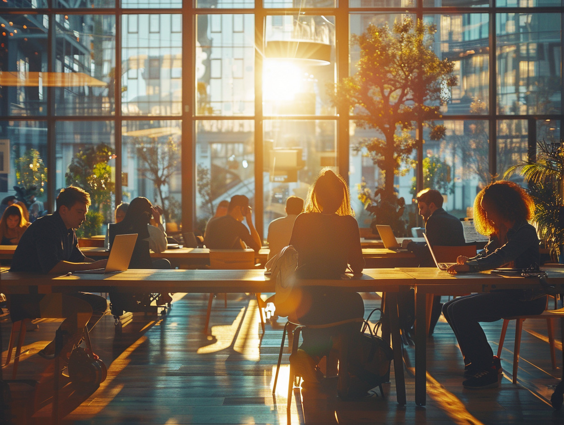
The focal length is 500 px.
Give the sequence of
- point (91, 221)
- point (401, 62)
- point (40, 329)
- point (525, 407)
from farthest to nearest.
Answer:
point (91, 221)
point (401, 62)
point (40, 329)
point (525, 407)

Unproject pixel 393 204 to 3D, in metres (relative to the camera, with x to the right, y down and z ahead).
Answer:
(1.73, -0.12, 7.69)

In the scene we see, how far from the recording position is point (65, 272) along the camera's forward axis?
305cm

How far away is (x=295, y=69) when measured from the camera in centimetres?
898

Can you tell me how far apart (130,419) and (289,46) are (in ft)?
23.9

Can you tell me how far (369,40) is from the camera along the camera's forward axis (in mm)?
7441

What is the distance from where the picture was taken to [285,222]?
15.8 ft

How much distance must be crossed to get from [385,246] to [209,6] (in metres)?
5.92

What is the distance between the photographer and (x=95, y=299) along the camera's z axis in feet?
10.7

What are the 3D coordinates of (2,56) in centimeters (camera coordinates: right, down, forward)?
(-488, -272, 866)

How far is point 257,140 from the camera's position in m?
8.80

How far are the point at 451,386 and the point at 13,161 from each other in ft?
27.4

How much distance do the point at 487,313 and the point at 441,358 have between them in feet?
2.90

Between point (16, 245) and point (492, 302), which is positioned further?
point (16, 245)

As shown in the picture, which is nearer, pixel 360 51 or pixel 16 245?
pixel 16 245

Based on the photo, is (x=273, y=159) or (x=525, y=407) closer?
(x=525, y=407)

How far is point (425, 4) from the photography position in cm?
873

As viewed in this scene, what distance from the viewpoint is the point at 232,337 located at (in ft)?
14.9

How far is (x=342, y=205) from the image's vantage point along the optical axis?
3086mm

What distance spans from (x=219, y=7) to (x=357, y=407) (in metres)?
7.76

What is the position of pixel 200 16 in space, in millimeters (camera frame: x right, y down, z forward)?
(-1448, -3488, 8836)

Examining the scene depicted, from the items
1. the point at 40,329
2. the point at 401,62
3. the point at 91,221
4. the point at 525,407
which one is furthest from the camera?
the point at 91,221

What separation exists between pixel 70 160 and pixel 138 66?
2.07m
